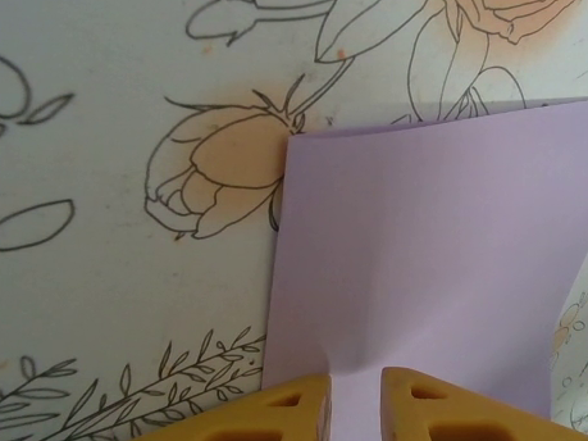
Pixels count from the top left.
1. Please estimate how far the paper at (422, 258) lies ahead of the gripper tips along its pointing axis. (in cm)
The axial distance from the jaws to the paper at (422, 258) is 0.8 centimetres.
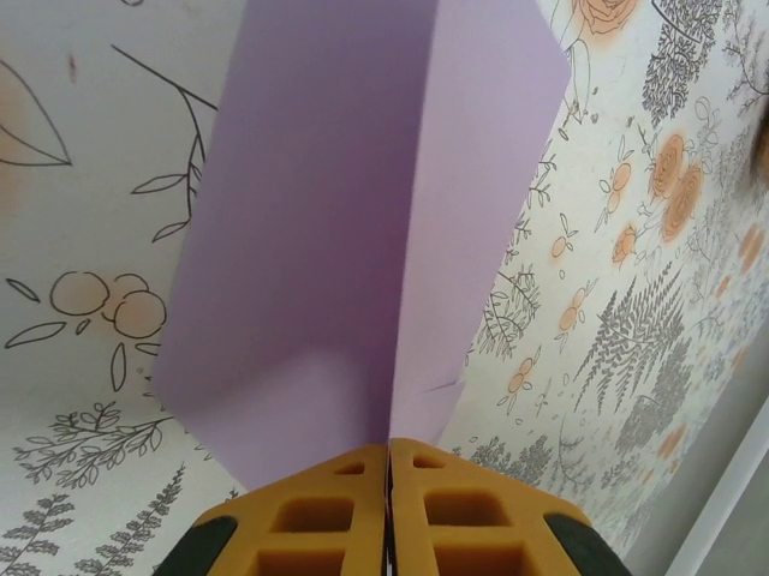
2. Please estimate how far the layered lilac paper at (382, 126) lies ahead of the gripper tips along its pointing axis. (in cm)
The axial distance from the jaws to the layered lilac paper at (382, 126) is 3.6 centimetres.
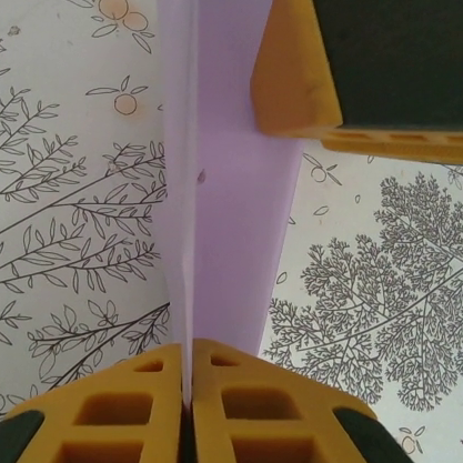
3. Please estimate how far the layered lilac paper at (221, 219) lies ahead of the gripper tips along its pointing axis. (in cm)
The axial distance from the jaws to the layered lilac paper at (221, 219) is 6.5 centimetres.
